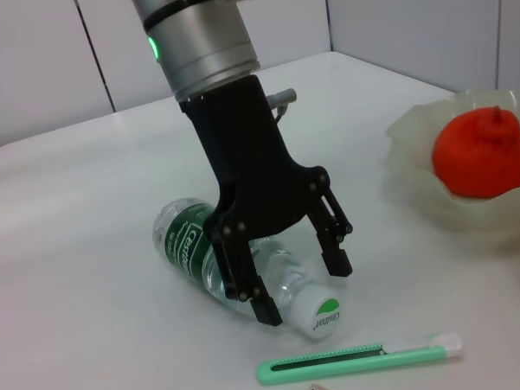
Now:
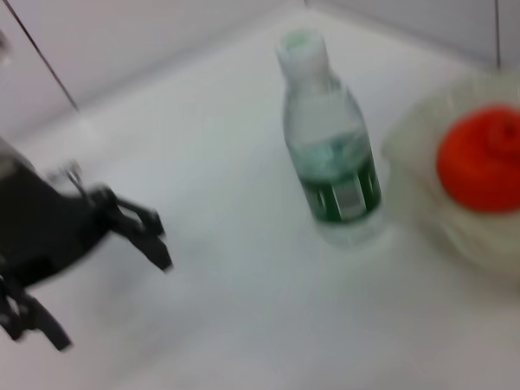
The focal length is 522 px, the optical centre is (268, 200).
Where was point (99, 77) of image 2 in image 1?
[139, 89]
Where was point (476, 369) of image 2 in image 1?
[448, 298]
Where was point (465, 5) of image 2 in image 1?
[470, 54]
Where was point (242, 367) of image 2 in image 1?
hidden
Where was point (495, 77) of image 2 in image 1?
[489, 97]
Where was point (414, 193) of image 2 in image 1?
[410, 166]
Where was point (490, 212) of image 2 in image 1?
[475, 194]
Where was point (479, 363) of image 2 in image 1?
[452, 294]
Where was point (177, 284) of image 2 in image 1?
hidden
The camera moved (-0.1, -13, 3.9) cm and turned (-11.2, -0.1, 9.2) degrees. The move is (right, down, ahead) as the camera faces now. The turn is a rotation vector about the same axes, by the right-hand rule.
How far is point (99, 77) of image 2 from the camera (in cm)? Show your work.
In image 1: (139, 89)
Lens distortion: small
With the camera's turn undone = (139, 89) rotated by (11.2, 0.1, -9.2) degrees = (107, 1)
Shift in y = 1 - 77 = -76 px
Pixels from centre = 1 - 200 = -199 px
Depth = (focal length * move down - pixels from centre * move ahead) / shift = (522 * (-13) - (-199) * 3.9) / (-76) = (-6786 - (-776.1)) / (-76) = -6009.9 / (-76) = 79.1 cm
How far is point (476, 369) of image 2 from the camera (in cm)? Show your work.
In image 1: (448, 298)
Lens distortion: small
With the camera's turn undone = (448, 298) rotated by (11.2, 0.1, -9.2) degrees = (452, 166)
Shift in y = 166 - 369 = -203 px
Pixels from centre = 166 - 200 = -34 px
Depth = (focal length * move down - pixels from centre * move ahead) / shift = (522 * (-13) - (-34) * 3.9) / (-203) = (-6786 - (-132.6)) / (-203) = -6653.4 / (-203) = 32.8 cm
